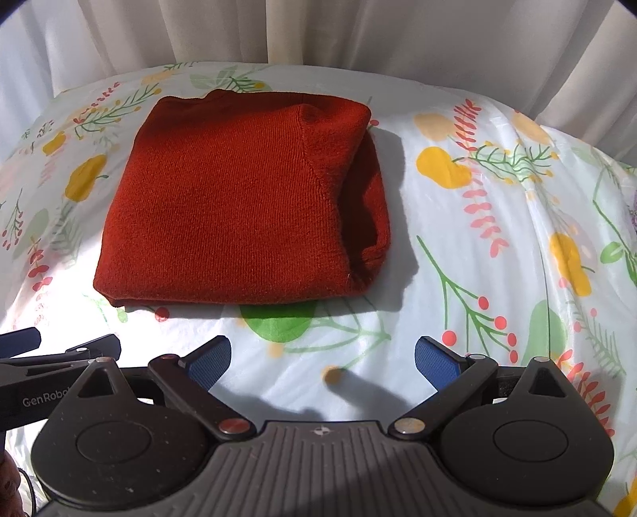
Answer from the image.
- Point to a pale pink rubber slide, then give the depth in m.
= not in view
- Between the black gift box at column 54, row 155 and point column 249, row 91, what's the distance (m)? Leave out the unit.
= black gift box not visible
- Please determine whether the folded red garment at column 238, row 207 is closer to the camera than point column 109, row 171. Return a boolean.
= true
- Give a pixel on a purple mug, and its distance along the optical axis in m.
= no purple mug visible
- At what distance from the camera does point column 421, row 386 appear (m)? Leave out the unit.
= 0.195
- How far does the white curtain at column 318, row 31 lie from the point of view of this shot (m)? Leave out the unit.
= 0.356
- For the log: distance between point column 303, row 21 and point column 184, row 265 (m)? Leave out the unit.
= 0.395
